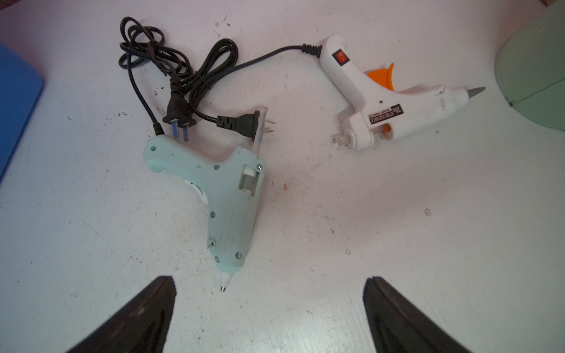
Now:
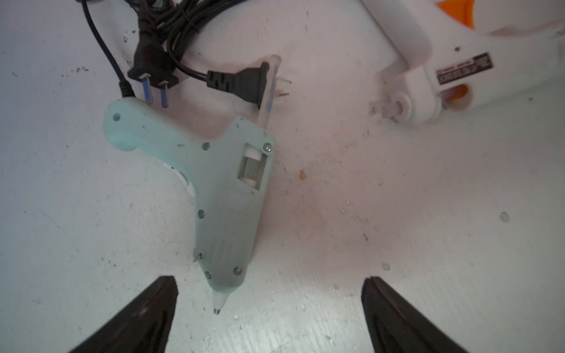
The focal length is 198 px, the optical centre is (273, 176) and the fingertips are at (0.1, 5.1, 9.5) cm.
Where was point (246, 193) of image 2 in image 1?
[245, 199]
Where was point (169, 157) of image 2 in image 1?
[190, 175]
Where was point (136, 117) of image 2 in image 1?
[167, 148]
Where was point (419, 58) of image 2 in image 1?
[358, 107]
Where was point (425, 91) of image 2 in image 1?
[363, 128]
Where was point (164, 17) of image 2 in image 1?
[187, 80]
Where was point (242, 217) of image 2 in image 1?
[241, 216]
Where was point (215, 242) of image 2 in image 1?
[222, 235]
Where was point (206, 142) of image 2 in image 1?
[216, 164]
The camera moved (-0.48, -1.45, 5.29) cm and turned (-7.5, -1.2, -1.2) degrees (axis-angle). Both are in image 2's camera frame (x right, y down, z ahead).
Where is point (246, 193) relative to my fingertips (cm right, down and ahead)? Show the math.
In image 1: (245, 199)
Lens distortion: small
Corrected for the turn = (245, 199) rotated by (7.5, 1.2, 1.2) degrees = (249, 172)
Disparity in y = 172 - 193 = -21 px
Pixels from centre = 172 - 176 = -4 px
Depth = (focal length * move down - pixels from centre * move ahead) / disparity = (198 * (-1.45) - (-4) * 5.29) / (-21) = (-287.1 - (-21.16)) / (-21) = -265.94 / (-21) = 12.7 cm
Right of the camera = (x - centre x) * depth / focal length = (246 - 273) * 12.7 / 198 = -1.7 cm
Down from the camera = (y - centre y) * depth / focal length = (193 - 176) * 12.7 / 198 = 1.1 cm
Offset = (right, down, depth) - fingertips = (-1.7, 1.1, 12.7) - (0.1, 5.1, 9.5) = (-1.8, -4.0, 3.2) cm
Between the fingers? no
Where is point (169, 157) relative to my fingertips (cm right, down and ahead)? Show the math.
In image 1: (190, 175)
Lens distortion: small
Corrected for the turn = (190, 175) rotated by (7.5, 1.2, 1.2) degrees = (194, 147)
Disparity in x = 194 - 169 = 25 px
Pixels from centre = 194 - 273 = -79 px
Depth = (focal length * move right - pixels from centre * move ahead) / disparity = (198 * (-0.48) - (-79) * 5.29) / 25 = (-95.04 - (-417.91)) / 25 = 322.87 / 25 = 12.9 cm
Right of the camera = (x - centre x) * depth / focal length = (169 - 273) * 12.9 / 198 = -6.8 cm
Down from the camera = (y - centre y) * depth / focal length = (157 - 176) * 12.9 / 198 = -1.2 cm
Offset = (right, down, depth) - fingertips = (-6.8, -1.2, 12.9) - (0.1, 5.1, 9.5) = (-6.9, -6.3, 3.4) cm
Between the fingers? no
